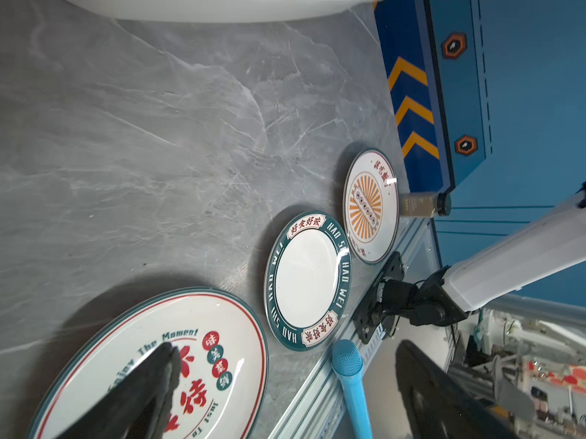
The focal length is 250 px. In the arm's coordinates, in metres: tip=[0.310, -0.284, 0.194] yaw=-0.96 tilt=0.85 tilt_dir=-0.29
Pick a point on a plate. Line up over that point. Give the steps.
Plate: pixel (307, 278)
Where the gripper would land: (154, 278)
Error right in the picture ≈ 0.203 m
Error up in the picture ≈ -0.029 m
Picture right, in the arm's axes = (cos(yaw), sin(yaw)) = (cos(-0.96), sin(-0.96)) = (0.574, -0.819)
Picture up, in the arm's axes = (-sin(yaw), cos(yaw)) = (0.819, 0.574)
Move = error right × picture right + error up × picture up = 0.203 × (0.574, -0.819) + (-0.029) × (0.819, 0.574) = (0.093, -0.183) m
New position = tip + move = (0.310, -0.284) + (0.093, -0.183) = (0.403, -0.467) m
Length of the move = √(0.093² + (-0.183)²) = 0.205 m
Already lined up (within 0.02 m)? 0.205 ≥ 0.02, so no
